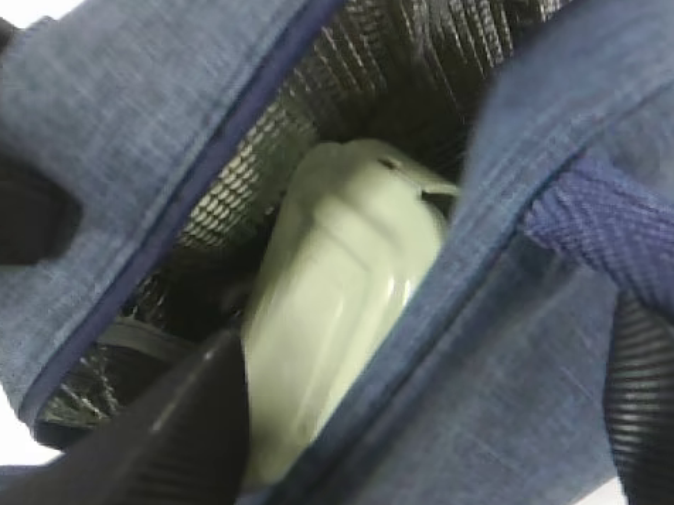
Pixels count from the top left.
Q: State the distance between the gripper fingertips and the lunch box at (343, 293). Use centimeters. Leave out the unit.
A: 7.5
